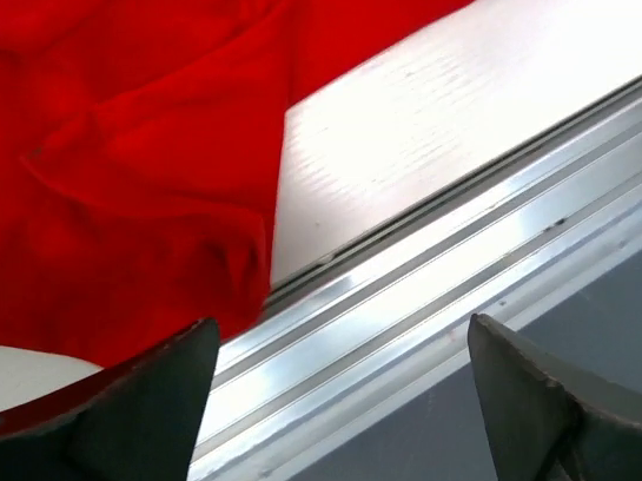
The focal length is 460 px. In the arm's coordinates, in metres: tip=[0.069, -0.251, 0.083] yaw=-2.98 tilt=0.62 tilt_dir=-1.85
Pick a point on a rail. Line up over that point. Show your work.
Rail: at (456, 268)
Spot straight below the gripper: (303, 256)
Offset right in the picture: about 0.080 m
Offset up in the picture: about -0.013 m
Picture right, in the arm's axes = (cos(yaw), sin(yaw)) = (cos(-2.98), sin(-2.98)) = (-0.987, -0.161)
Picture up, in the arm's axes = (-sin(yaw), cos(yaw)) = (0.161, -0.987)
Move = offset right * picture right + offset up * picture up = 0.080 * (-0.987, -0.161) + (-0.013) * (0.161, -0.987) = (-0.081, 0.000) m
Target = tip + move = (0.069, -0.251) + (-0.081, 0.000) = (-0.012, -0.251) m
Distance to move = sqrt((-0.081)^2 + 0.000^2) = 0.081 m
Lined up to begin with (within 0.02 m)? 0.081 >= 0.02, so no
